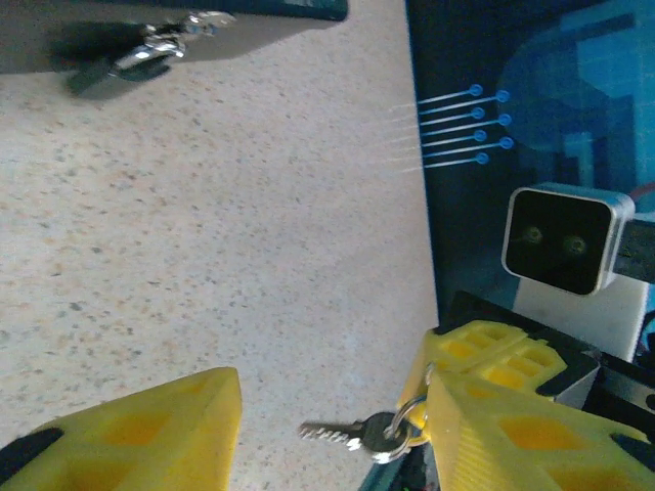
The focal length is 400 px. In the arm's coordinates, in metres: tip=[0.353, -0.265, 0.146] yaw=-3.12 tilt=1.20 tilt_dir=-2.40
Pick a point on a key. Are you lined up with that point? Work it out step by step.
Key: at (364, 435)
Where the gripper would land, going straight down: (34, 360)
Error right in the picture ≈ 0.037 m
Error up in the picture ≈ -0.019 m
Picture right, in the arm's axes = (cos(yaw), sin(yaw)) = (cos(-3.12), sin(-3.12)) = (-1.000, -0.022)
Picture up, in the arm's axes = (-sin(yaw), cos(yaw)) = (0.022, -1.000)
Move = error right × picture right + error up × picture up = 0.037 × (-1.000, -0.022) + (-0.019) × (0.022, -1.000) = (-0.037, 0.018) m
New position = tip + move = (0.353, -0.265) + (-0.037, 0.018) = (0.316, -0.247) m
Distance to move = √((-0.037)² + 0.018²) = 0.041 m
Lined up (within 0.02 m)? 0.041 ≥ 0.02, so no
